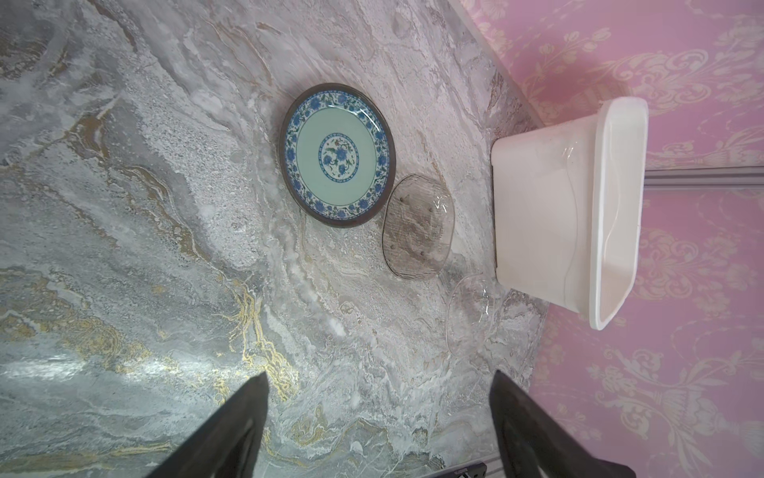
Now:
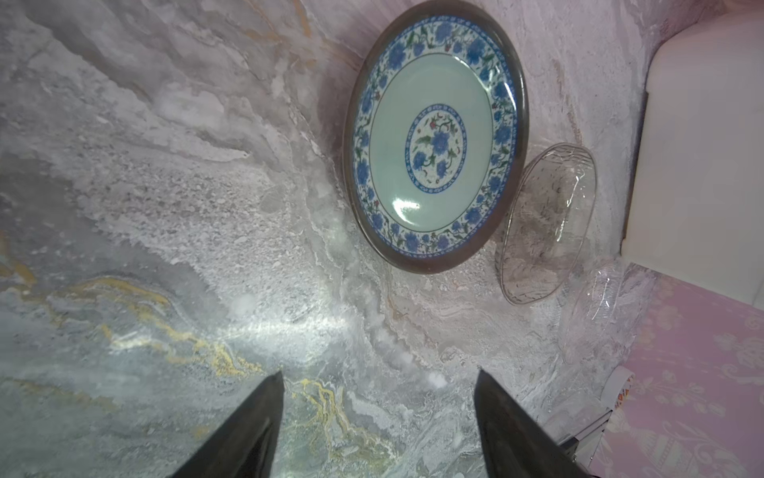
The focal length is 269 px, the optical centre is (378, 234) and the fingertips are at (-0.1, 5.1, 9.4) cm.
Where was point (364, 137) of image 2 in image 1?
[294, 137]
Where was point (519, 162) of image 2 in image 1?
[391, 177]
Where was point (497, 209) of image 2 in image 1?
[378, 202]
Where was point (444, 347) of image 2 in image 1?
[344, 300]
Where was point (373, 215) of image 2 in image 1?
[294, 180]
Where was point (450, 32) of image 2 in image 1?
[346, 100]
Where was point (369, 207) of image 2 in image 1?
[292, 174]
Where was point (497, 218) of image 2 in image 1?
[378, 207]
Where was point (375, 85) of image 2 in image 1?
[302, 113]
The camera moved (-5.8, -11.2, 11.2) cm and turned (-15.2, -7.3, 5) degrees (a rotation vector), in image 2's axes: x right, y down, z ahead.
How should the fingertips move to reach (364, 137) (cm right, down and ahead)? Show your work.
Match in image 1: (294, 137)
Lens distortion: small, but non-square pixels can throw off triangulation
Depth by eye ≈ 14.9 cm
Right of the camera ≈ -0.8 cm
Down from the camera ≈ -5.0 cm
From the fingertips = (right, down, depth) − fingertips = (-0.8, -5.0, 14.9) − (-0.1, 5.1, 9.4) = (-0.7, -10.1, 5.5) cm
Would closing now pinch that exact spot? no
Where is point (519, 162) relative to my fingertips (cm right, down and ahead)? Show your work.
Match in image 1: (391, 177)
Lens distortion: small
Corrected for the turn = (391, 177) rotated by (15.2, 7.3, -5) degrees = (420, 92)
Disparity in x = 420 − 519 = -99 px
Pixels from centre = 420 − 378 = 42 px
Depth = (focal length × move right − pixels from centre × move ahead) / disparity = (269 × (-5.8) − 42 × 11.2) / (-99) = (-1560.2 − 470.4) / (-99) = -2030.6 / (-99) = 20.5 cm
Right of the camera ≈ 10.8 cm
Down from the camera ≈ -5.1 cm
From the fingertips = (right, down, depth) − fingertips = (10.8, -5.1, 20.5) − (-0.1, 5.1, 9.4) = (10.9, -10.2, 11.1) cm
Would closing now pinch that exact spot? no
